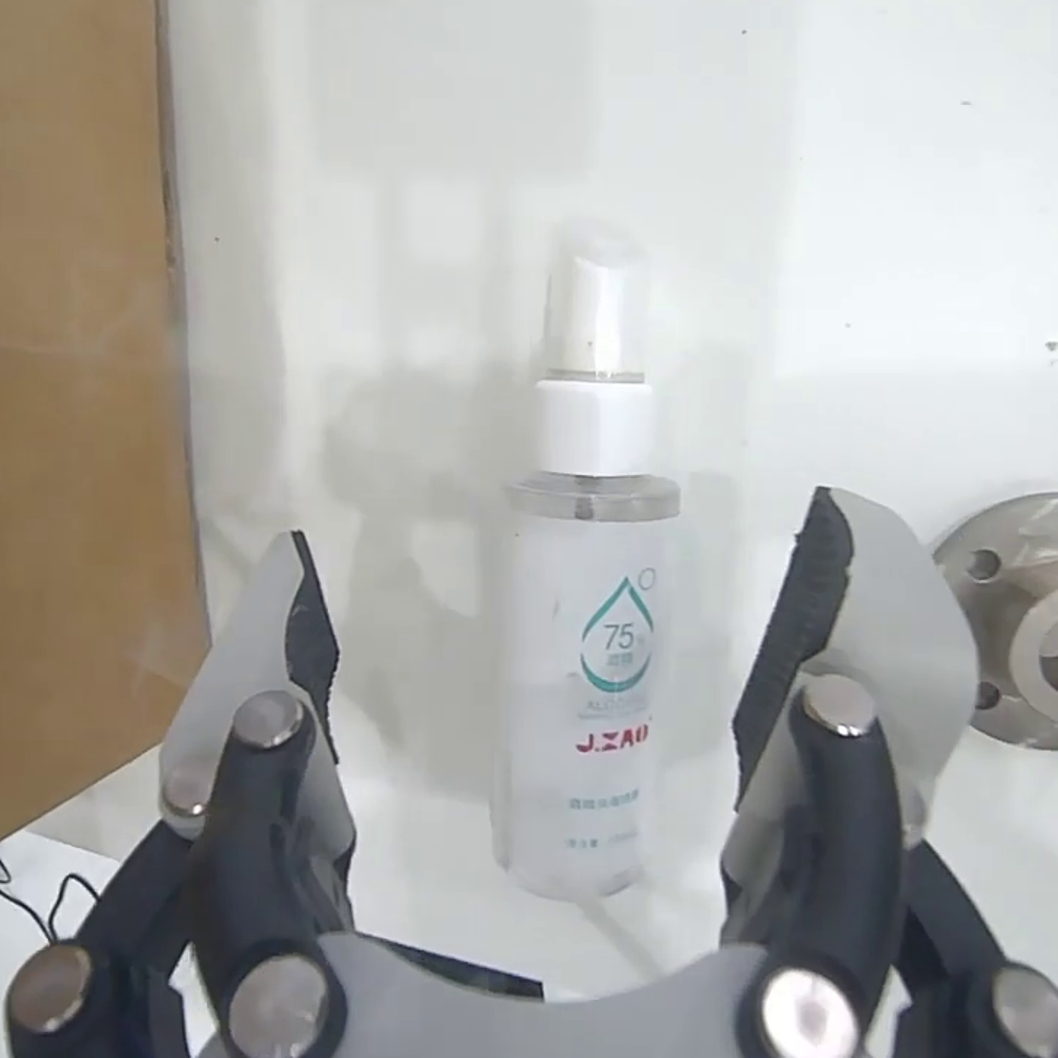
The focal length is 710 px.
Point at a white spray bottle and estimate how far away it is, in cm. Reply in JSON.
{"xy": [588, 583], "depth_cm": 13.9}
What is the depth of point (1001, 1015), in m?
0.06
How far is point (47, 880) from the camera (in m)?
1.18
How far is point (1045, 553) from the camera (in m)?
0.14
